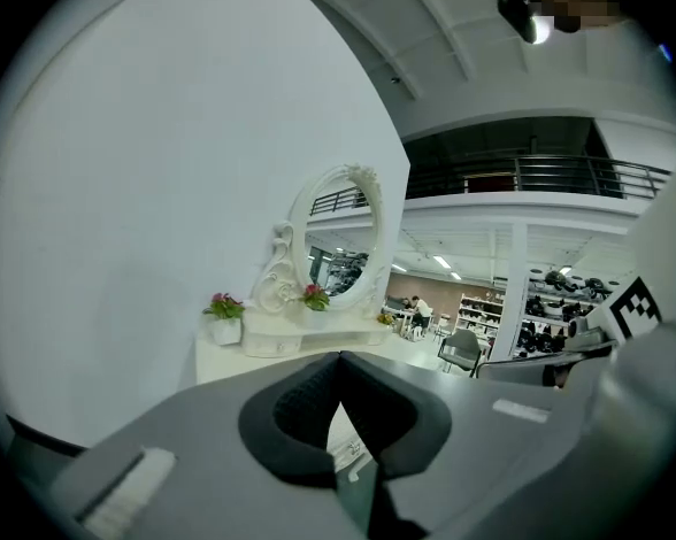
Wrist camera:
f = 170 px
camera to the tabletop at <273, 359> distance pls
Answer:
Approx. 45.1 cm
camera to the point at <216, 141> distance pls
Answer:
Approx. 38.3 cm
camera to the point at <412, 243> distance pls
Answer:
Approx. 405.5 cm
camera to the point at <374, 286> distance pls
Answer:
Approx. 90.1 cm
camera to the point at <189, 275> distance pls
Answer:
Approx. 40.3 cm
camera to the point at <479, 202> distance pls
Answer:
Approx. 204.9 cm
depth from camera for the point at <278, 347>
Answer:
Approx. 45.8 cm
